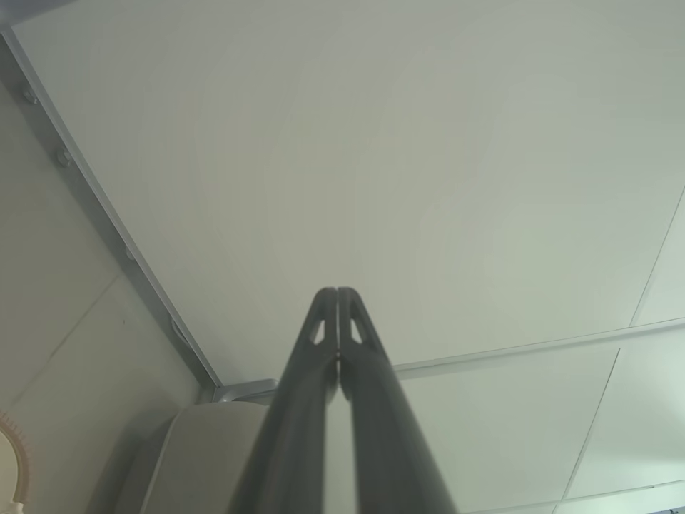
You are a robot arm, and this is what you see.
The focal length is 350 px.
Query: What's the straight distance from the point at (220,170) over to the point at (599,309)?
1. 58.3 inches
2. 34.5 inches
Result: 2
Query: Give me the depth of the point at (599,309).
1. 31.3 inches
2. 17.5 inches
3. 56.2 inches
Result: 1
Query: Checking: how far is the point at (314,58) from my camera right now?
1. 6.3 inches
2. 11.3 inches
3. 3.5 inches
4. 20.3 inches
Result: 4
Query: From the point at (198,228), how far is the point at (195,348)?
1. 4.8 inches
2. 8.5 inches
3. 15.1 inches
Result: 3
Query: What's the range from the camera to the point at (198,228)?
1. 51.1 inches
2. 94.7 inches
3. 175.4 inches
4. 27.6 inches
Result: 4
Query: If I drew a straight line from the point at (442,238) to the point at (653,225), how long would it be?
1. 16.1 inches
2. 25.4 inches
3. 10.2 inches
4. 6.5 inches
Result: 1
Query: If I'm looking through this camera, how far away is the point at (653,225)?
1. 50.7 inches
2. 26.1 inches
Result: 2
Query: Tell me how far into the scene the point at (220,170) sits, measured from the camera.
1. 24.7 inches
2. 56.3 inches
3. 85.0 inches
4. 37.3 inches
Result: 1
